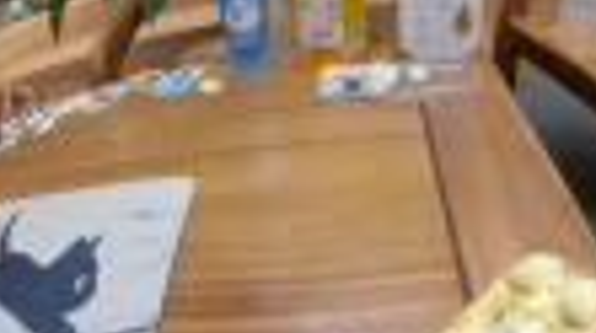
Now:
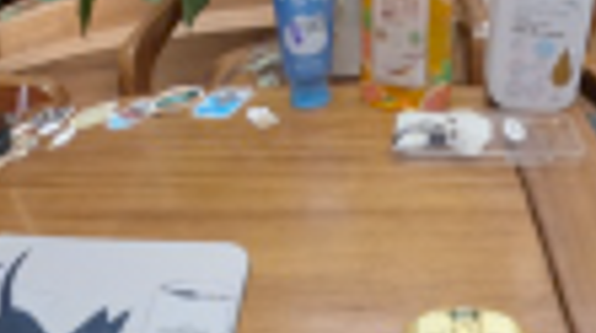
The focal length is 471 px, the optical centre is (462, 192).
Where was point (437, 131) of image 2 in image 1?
[352, 79]
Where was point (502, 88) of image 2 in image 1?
[411, 41]
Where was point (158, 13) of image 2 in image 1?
[121, 17]
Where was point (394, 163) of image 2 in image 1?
[316, 107]
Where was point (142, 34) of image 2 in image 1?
[109, 36]
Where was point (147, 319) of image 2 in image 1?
[116, 237]
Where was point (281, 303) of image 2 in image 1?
[218, 212]
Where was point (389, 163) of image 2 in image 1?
[312, 108]
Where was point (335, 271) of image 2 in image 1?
[261, 186]
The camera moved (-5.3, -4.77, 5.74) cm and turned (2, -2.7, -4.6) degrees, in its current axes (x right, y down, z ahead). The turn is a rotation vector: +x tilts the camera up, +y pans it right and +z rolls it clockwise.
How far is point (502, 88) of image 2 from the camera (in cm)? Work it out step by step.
Same point in image 1: (411, 41)
Lens distortion: small
Corrected for the turn = (411, 41) rotated by (-2, 2.7, 4.6) degrees = (445, 57)
Disparity in x = 445 - 502 = -57 px
Pixels from centre = 445 - 462 = -17 px
Depth = (focal length · move right - pixels from centre · move ahead) / disparity = (471 · (-5.3) - (-17) · 5.74) / (-57) = (-2496.3 - (-97.58)) / (-57) = -2398.72 / (-57) = 42.1 cm
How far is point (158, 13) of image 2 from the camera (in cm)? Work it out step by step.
Same point in image 1: (121, 17)
Lens distortion: too large to triangulate
Depth ≈ 71.3 cm
